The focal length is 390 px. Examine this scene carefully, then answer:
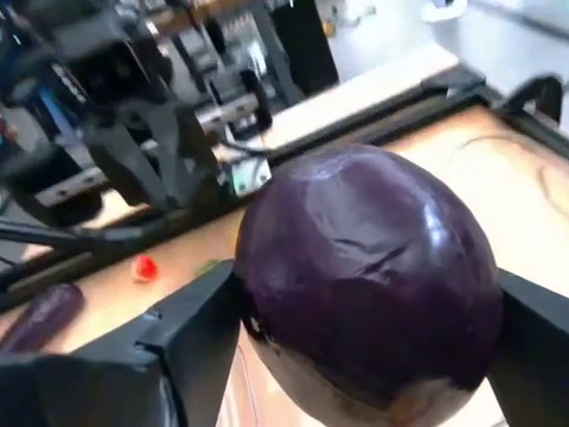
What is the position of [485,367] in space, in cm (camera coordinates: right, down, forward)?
(4.2, 3.2, 7.7)

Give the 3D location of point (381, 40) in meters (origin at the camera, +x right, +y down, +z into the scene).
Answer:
(0.673, -1.196, 2.621)

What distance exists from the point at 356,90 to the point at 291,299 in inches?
23.76

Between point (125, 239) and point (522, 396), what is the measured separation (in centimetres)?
50.2

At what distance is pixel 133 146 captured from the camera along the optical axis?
26.8cm

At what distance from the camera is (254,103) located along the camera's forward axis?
0.311 m

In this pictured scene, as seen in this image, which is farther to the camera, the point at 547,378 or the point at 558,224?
the point at 558,224

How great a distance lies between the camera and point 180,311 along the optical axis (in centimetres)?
7.5

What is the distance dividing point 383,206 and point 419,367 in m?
0.033

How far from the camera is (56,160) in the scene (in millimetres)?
282

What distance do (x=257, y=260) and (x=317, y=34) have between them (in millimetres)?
2359

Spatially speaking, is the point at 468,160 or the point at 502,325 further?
the point at 468,160

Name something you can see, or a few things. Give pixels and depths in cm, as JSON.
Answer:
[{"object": "round dark purple fruit", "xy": [368, 285], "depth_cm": 7.3}]

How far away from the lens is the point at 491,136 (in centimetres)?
43.0

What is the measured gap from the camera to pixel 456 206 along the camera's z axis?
0.083 metres

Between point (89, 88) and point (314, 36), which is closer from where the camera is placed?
point (89, 88)

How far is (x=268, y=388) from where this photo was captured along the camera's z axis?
0.327 m

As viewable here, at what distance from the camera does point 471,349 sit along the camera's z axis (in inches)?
2.95
